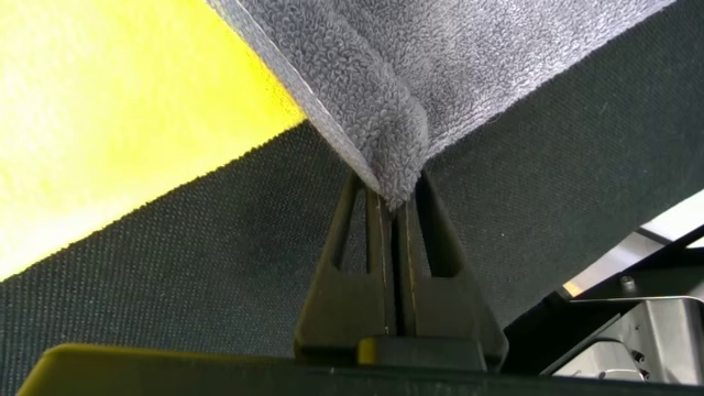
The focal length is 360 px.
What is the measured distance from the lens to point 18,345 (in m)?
0.113

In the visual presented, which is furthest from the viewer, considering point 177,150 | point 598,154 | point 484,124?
point 598,154

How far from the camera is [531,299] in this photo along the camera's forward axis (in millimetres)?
212

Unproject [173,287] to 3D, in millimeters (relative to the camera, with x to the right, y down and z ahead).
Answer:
(-61, 32, 125)

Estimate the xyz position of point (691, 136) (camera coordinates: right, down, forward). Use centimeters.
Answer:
(21.1, -3.6, 21.4)

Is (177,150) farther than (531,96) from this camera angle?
No

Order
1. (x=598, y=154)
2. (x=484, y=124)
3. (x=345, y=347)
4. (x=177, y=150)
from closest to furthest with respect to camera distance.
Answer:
1. (x=345, y=347)
2. (x=177, y=150)
3. (x=484, y=124)
4. (x=598, y=154)

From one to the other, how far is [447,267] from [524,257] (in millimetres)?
123

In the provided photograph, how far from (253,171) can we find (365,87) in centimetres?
4.7

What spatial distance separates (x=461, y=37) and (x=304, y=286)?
116 mm

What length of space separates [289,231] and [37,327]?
8.6 centimetres

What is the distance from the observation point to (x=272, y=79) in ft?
0.369

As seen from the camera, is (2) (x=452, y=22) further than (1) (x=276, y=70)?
Yes

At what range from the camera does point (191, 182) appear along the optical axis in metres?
0.114

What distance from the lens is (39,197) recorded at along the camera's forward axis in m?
0.098

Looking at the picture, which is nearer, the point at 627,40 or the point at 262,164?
the point at 262,164

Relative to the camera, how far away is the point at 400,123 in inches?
4.83

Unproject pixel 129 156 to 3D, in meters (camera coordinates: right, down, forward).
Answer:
(-0.063, -0.012, 0.103)

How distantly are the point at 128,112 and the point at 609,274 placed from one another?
0.404 metres

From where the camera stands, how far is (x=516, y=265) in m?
0.194

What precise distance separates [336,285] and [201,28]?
7.9 centimetres

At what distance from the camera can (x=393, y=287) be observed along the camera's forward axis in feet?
0.301

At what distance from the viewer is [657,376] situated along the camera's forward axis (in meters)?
0.322
